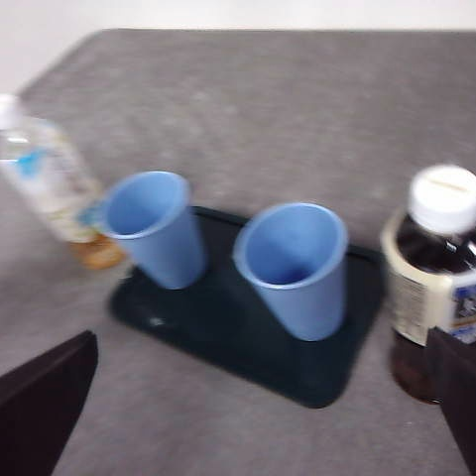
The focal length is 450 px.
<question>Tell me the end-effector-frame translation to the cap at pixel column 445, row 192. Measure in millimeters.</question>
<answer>right by 87, up by 14 and forward by 102</answer>
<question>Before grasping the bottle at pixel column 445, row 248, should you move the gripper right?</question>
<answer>yes</answer>
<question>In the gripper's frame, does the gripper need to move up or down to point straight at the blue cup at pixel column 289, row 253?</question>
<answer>down</answer>
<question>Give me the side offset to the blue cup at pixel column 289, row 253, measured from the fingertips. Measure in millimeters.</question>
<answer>right by 25</answer>
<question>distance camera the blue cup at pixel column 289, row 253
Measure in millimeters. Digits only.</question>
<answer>396</answer>
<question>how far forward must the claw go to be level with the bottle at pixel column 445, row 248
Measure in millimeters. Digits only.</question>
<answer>103</answer>
